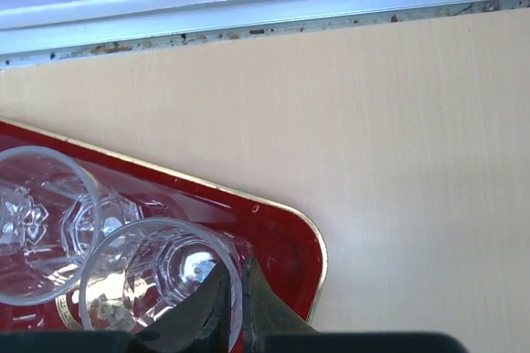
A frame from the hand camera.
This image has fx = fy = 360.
(1) Relative to my fingertips, how far to the side is the tray at (287, 241)? Give it in centimeters. Positive means right.
Solution: +2.6
(2) Given the gripper's current pointing direction, how far ahead of the fingertips is the tray at (287, 241)? Give it in centimeters.
Solution: 4.1
